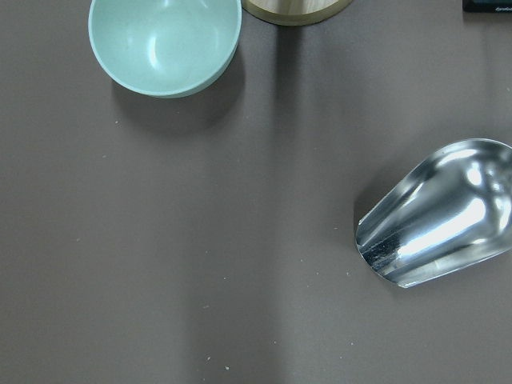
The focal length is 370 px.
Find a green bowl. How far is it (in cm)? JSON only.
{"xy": [164, 48], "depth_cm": 36.5}
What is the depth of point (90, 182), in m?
0.370
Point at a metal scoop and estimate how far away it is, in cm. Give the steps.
Pixel: (442, 222)
Edge pixels: (421, 163), (460, 268)
Size in the image = sqrt((460 - 421)**2 + (268 - 163)**2) = 112 px
Physical size ~ 9.4 cm
Depth = focal length * physical size / size in the image = 370 * 9.4 / 112 = 31.1 cm
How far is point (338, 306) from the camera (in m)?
0.340
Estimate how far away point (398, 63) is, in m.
0.348
